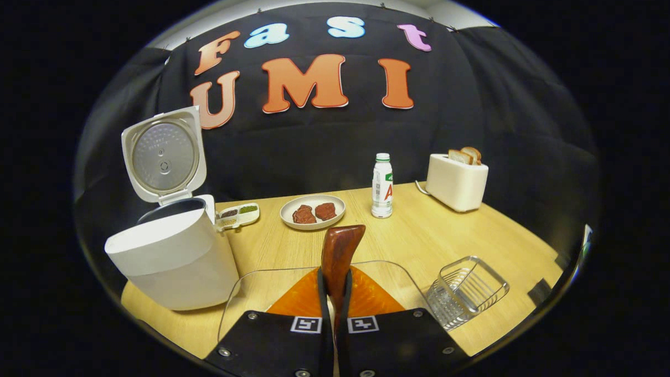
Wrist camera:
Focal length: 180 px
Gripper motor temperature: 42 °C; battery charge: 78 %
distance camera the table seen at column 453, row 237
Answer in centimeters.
34.3 centimetres
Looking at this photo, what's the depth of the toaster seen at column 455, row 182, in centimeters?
43.4 centimetres
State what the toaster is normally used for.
It is normally used for toasting slices of bread.
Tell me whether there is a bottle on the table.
Yes, there is.
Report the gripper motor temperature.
The gripper motor temperature is 42 °C.
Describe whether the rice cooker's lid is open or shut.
The rice cooker's lid is open.
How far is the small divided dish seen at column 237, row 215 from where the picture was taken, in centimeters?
55.5 centimetres
